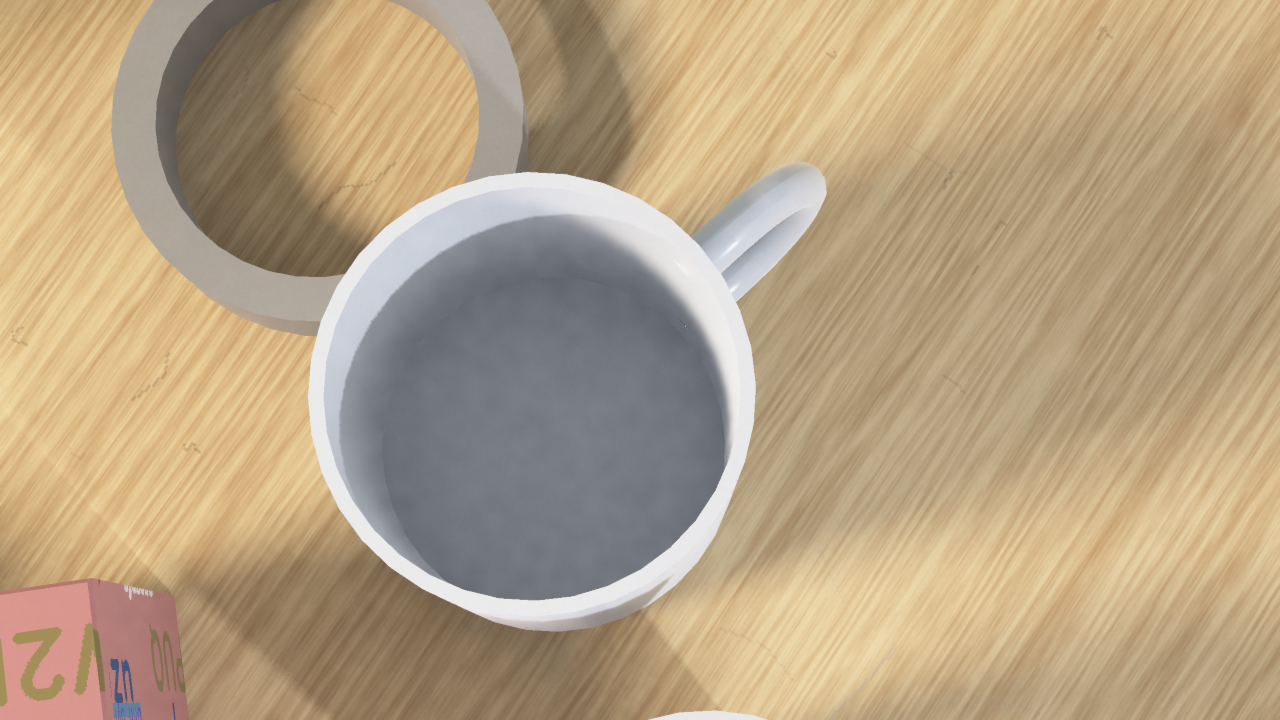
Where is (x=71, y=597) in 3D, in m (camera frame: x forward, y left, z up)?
(0.483, 0.115, -0.048)

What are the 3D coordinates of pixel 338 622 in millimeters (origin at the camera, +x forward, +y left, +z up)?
(567, 72, -62)

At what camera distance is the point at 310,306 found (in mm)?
554

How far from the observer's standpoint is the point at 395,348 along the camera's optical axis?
549mm

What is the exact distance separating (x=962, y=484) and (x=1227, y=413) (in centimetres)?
6.6

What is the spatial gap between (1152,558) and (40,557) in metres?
0.265

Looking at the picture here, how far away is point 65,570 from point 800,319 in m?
0.186

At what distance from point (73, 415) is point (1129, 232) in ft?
0.849

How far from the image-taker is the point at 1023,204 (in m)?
0.581

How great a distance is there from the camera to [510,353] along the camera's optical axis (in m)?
0.572

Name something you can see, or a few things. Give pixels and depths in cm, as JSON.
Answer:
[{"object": "mug", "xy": [547, 389], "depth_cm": 57.1}]

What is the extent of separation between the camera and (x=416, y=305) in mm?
537

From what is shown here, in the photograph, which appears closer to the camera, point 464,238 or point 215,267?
point 464,238

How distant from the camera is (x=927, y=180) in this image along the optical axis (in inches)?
22.90

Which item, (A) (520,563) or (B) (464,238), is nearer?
(B) (464,238)

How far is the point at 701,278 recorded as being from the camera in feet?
1.561

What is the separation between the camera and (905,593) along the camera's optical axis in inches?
22.34

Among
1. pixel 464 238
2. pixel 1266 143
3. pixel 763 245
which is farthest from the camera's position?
pixel 1266 143
